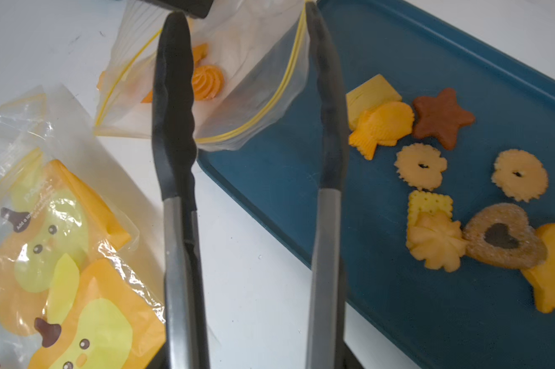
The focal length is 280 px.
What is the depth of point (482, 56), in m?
0.278
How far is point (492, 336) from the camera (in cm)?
21.4
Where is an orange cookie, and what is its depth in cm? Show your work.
Pixel: (520, 174)
Edges: (509, 197), (531, 154)
Apparent size = sqrt((531 - 509)^2 + (197 - 154)^2) = 48 px
Real size: about 4.3 cm
Distance = focal length * real size / apparent size = 280 * 4.3 / 48 = 25.1 cm
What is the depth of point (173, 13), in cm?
10.7
